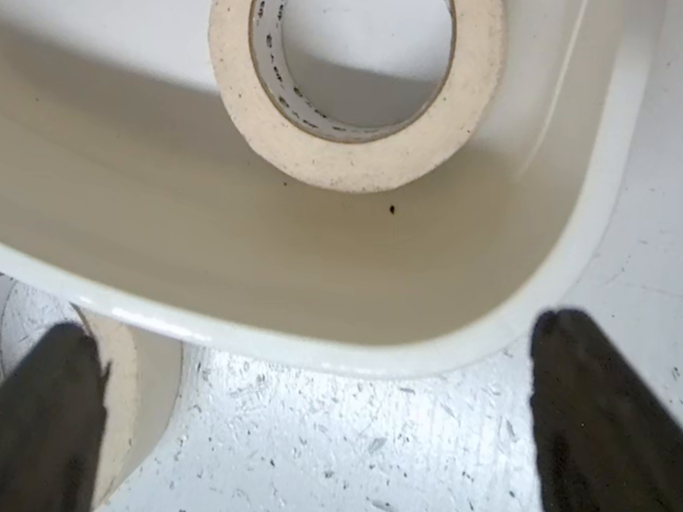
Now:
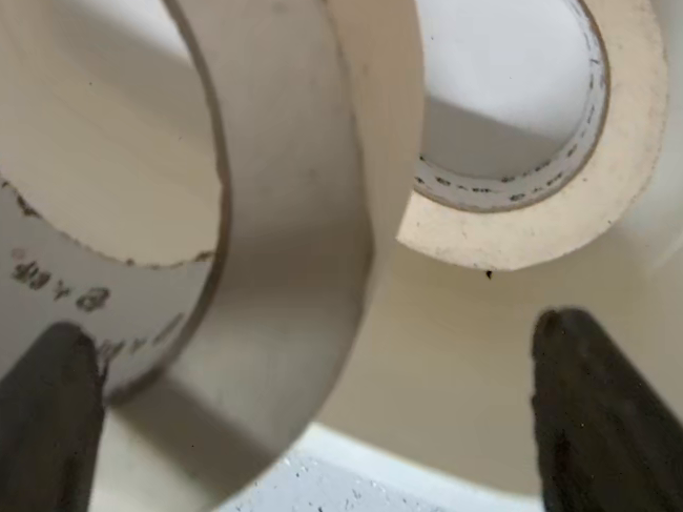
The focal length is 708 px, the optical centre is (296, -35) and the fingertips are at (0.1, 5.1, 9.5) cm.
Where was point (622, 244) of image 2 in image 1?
[492, 156]
